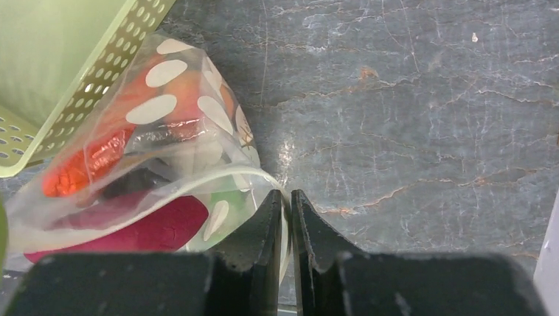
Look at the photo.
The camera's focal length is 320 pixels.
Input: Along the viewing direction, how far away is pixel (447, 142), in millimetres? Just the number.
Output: 345
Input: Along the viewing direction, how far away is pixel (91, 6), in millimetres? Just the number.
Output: 302
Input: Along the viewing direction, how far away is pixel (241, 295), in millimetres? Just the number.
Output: 49
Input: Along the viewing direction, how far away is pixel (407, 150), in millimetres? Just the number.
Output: 343
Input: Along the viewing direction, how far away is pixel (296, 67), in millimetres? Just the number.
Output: 324
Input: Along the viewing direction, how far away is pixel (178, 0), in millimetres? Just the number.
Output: 310
